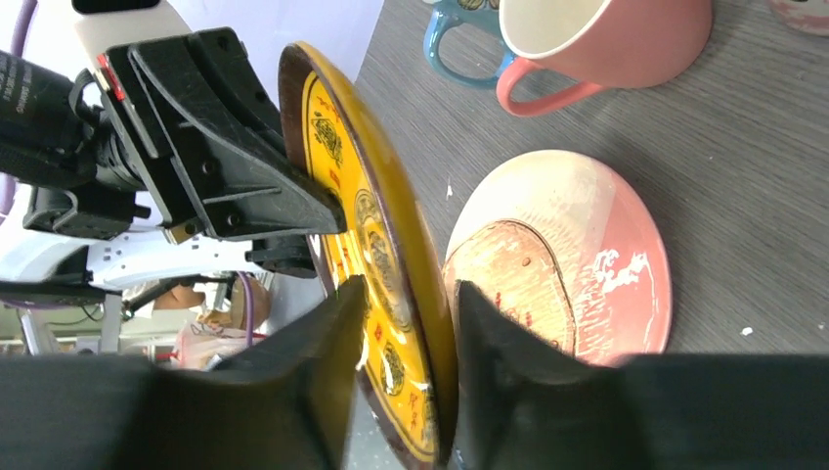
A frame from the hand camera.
If you guide a person sharing the camera's view toward the pink mug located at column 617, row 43 by clock directions, with 12 straight ahead, is it closer to 9 o'clock or 3 o'clock?
(1) 3 o'clock (2) 9 o'clock
1

Someone faces the lens and wants the pink mug. Starting from the blue handle, which way should they reach, their left or right?
(1) left (2) right
1

